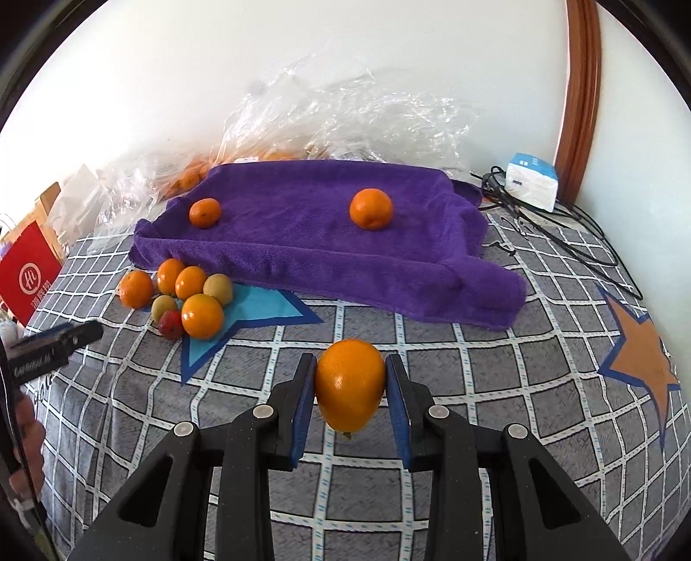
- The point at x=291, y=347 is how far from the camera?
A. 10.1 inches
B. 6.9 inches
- B
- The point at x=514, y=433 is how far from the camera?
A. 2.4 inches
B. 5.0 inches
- A
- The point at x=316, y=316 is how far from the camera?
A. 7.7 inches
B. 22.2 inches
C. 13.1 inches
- A
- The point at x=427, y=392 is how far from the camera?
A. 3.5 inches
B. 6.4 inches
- A
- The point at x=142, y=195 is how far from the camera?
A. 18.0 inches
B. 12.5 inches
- B
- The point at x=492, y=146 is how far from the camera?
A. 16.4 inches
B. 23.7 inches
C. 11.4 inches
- A
